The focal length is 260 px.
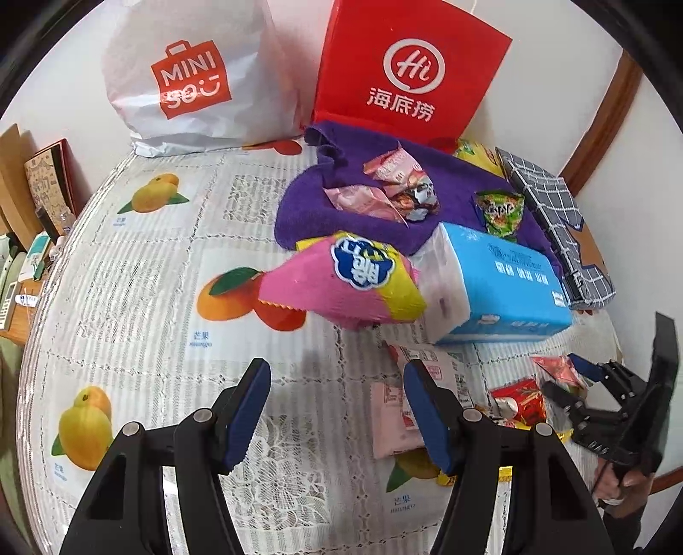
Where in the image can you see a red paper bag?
(406, 72)

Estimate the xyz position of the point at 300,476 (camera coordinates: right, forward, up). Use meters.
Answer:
(-0.022, 0.129, -0.107)

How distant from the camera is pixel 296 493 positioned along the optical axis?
0.122 m

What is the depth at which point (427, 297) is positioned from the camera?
20.9cm

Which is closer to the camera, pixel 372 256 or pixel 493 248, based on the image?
pixel 372 256

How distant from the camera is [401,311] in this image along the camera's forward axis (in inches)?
6.20

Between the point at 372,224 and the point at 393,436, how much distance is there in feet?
0.511

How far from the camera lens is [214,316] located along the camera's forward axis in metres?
0.172

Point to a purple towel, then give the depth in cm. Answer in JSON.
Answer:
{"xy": [372, 221], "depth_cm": 20.3}

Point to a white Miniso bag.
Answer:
(188, 80)

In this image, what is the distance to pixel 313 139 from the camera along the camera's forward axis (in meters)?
0.310

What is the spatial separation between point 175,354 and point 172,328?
2.1 cm

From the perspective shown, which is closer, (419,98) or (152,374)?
(152,374)

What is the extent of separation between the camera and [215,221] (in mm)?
217

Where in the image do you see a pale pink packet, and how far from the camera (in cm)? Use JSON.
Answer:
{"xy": [394, 421], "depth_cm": 14.9}

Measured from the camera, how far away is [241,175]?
0.259m

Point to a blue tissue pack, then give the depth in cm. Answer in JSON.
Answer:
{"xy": [500, 282], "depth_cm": 17.0}

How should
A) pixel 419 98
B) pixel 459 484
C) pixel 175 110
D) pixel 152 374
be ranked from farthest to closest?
pixel 419 98
pixel 175 110
pixel 152 374
pixel 459 484

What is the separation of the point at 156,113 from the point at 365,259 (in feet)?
1.034

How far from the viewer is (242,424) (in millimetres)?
79

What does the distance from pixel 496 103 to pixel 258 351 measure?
603 millimetres

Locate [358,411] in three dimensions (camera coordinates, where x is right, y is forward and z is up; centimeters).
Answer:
(1.4, 16.0, -7.5)

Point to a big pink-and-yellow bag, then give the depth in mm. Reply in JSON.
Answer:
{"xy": [345, 282], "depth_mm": 145}
